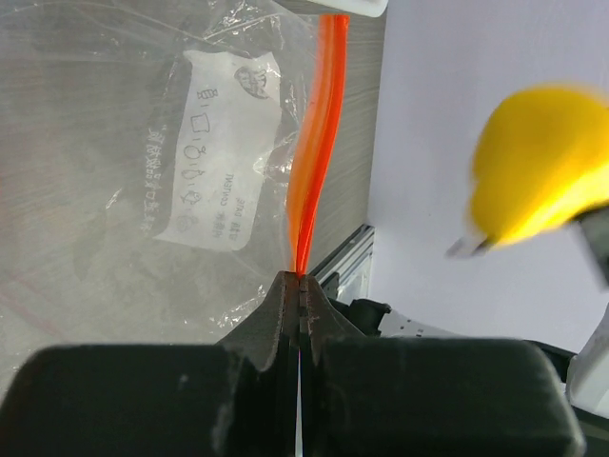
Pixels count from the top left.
Pixel (144, 117) — depth (centimetres)? No need to be exact.
Answer:
32 cm
Pixel (354, 26) — depth (centimetres)? No need to be exact.
Answer:
59 cm
Pixel (30, 26) — depth (centimetres)? No need to be exact.
Answer:
23 cm
Pixel (534, 241) — depth (centimetres)? No need to be exact.
Answer:
75 cm
Pixel (311, 60) — depth (centimetres)? No need to be exact.
Answer:
51 cm
Pixel (224, 283) — depth (centimetres)? No need to be exact.
Answer:
47 cm
How much distance separates the camera from pixel (198, 178) (centimetres)? No need to be exact.
Answer:
39 cm
